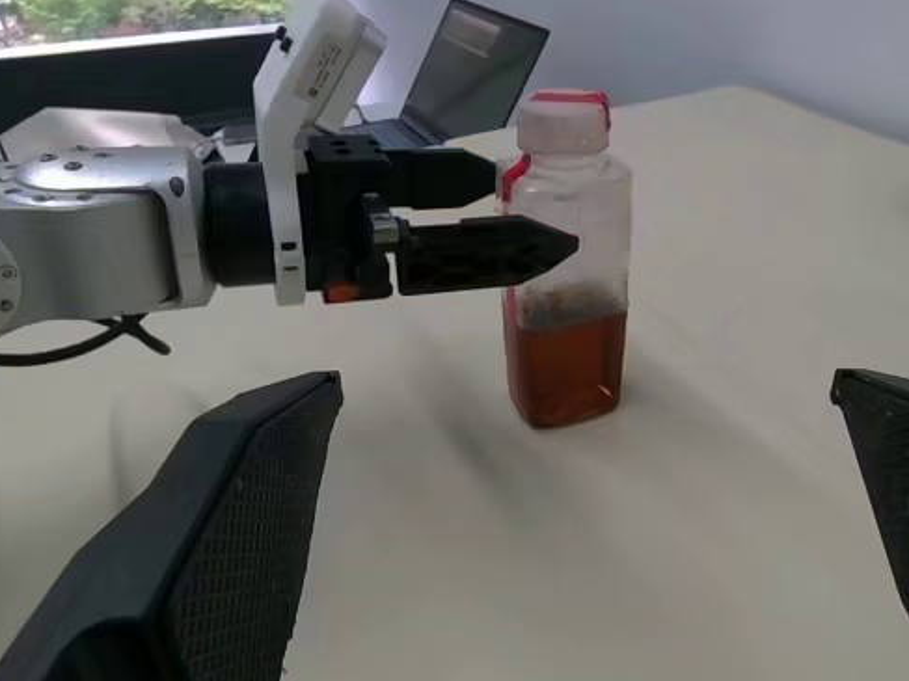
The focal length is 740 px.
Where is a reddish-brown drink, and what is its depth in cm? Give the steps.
Position in the image: (569, 367)
Opposite edges: (566, 90), (566, 425)
Size in pixels = 425 - 90 = 335 px
True size ≈ 15.1 cm
Distance = focal length * true size / size in pixels = 740 * 15.1 / 335 = 33.4 cm
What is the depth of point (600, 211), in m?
0.300
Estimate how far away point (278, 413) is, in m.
0.080
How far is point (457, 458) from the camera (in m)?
0.341
